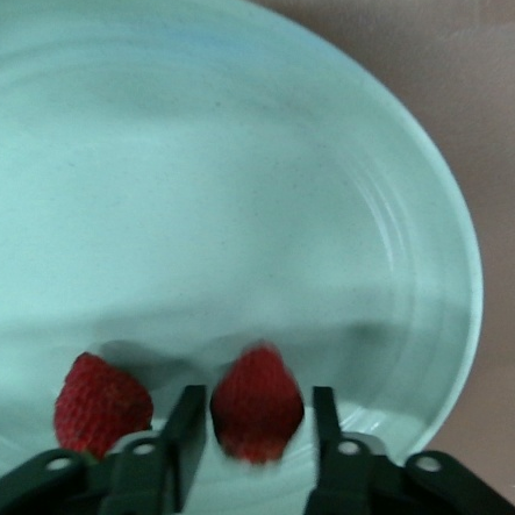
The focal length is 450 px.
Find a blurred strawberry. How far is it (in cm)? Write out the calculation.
Location: (255, 408)
Opposite edges: (229, 454), (283, 363)
Apparent size = √((283 − 229)² + (454 − 363)²) = 106 px
True size ≈ 3.2 cm
Depth = focal length × true size ÷ apparent size = 450 × 3.2 ÷ 106 = 13.6 cm
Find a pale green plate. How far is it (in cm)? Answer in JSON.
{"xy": [202, 167], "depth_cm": 12.9}
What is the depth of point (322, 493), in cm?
9.1
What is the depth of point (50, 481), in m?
0.101
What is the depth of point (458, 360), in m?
0.140
